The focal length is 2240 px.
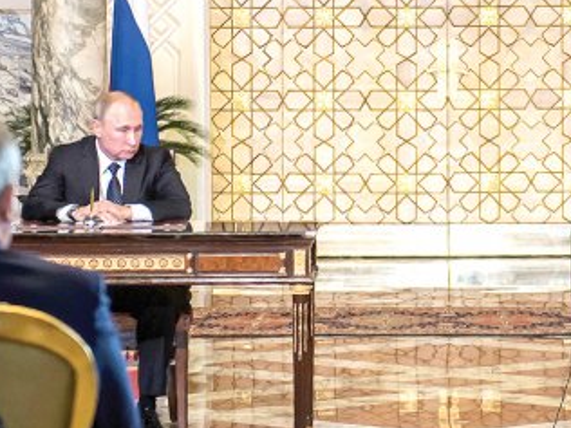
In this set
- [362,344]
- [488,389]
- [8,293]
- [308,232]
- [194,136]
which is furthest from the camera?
[194,136]

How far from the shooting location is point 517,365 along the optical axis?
34.2 ft

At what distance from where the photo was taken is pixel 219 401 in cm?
930

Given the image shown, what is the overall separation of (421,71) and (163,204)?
637 centimetres

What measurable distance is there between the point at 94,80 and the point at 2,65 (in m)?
1.79

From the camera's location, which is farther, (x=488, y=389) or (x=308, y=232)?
(x=488, y=389)

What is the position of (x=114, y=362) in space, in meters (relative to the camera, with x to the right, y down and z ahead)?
(-0.32, 0.28, 4.28)

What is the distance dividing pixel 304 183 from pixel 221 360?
150 inches

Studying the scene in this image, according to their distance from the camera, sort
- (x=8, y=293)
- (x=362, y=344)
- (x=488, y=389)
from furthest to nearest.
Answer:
(x=362, y=344)
(x=488, y=389)
(x=8, y=293)

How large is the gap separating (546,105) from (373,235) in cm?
141

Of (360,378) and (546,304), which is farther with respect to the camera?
(546,304)

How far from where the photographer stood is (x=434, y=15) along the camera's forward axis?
47.5 feet

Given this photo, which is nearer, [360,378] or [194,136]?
[360,378]

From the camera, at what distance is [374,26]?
571 inches

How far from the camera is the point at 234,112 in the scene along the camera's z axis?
47.6 feet

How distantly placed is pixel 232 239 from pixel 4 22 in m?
6.34

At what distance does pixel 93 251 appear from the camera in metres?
7.53

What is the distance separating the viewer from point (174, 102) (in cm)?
1245

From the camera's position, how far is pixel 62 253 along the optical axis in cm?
763

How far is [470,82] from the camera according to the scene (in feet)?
47.7

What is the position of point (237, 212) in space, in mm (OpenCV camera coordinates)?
(-309, -12, 14603)

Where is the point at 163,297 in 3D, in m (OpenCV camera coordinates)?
(-0.43, 0.30, 8.04)

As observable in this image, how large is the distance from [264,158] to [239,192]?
279 mm
